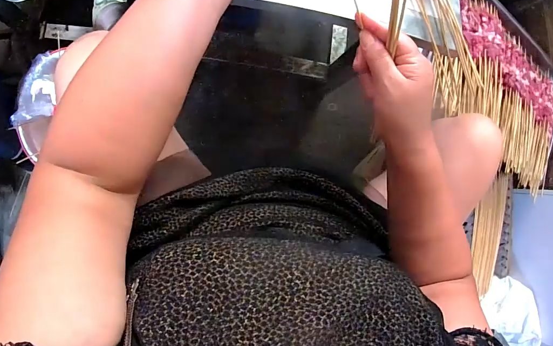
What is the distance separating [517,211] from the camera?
699 millimetres

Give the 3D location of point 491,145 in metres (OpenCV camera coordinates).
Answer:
(0.301, -0.028, 0.392)

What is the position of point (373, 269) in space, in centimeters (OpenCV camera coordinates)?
(8.1, 8.2, 26.2)

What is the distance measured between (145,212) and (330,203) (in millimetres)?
225

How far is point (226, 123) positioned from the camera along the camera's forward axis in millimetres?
885

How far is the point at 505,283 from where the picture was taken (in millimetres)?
710

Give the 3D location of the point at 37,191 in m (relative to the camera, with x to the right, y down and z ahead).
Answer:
(-0.170, 0.020, 0.194)

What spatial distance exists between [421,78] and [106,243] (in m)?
0.294

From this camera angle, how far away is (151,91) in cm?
22.3

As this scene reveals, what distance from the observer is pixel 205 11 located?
0.232 meters

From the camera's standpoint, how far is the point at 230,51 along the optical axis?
0.812 meters

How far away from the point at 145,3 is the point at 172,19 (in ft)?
0.086

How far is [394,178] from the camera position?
1.089 ft

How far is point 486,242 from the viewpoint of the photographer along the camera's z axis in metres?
0.699

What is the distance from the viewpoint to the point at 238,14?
0.813m
